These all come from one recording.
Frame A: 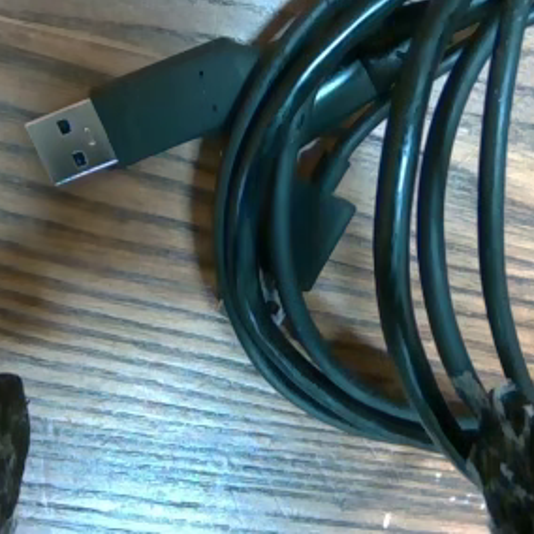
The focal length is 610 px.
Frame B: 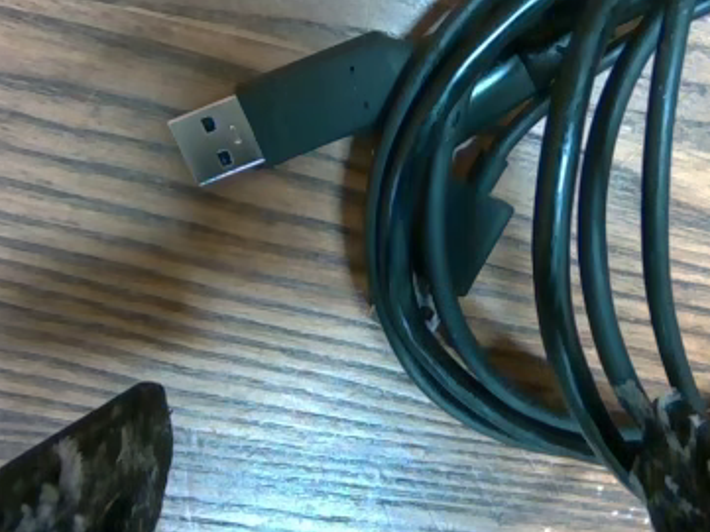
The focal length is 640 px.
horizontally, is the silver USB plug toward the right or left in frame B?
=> left
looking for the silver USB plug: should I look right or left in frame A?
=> left
